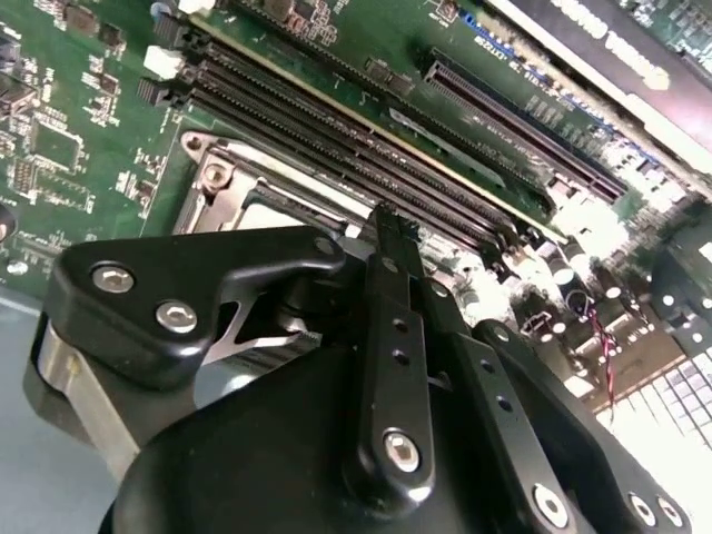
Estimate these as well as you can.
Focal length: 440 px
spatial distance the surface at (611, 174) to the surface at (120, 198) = 19.2 centimeters
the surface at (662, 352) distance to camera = 18.9 centimeters
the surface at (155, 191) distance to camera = 17.8 centimeters
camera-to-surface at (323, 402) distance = 7.4 centimeters
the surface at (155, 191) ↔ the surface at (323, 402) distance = 13.9 centimeters
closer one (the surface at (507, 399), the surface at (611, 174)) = the surface at (507, 399)
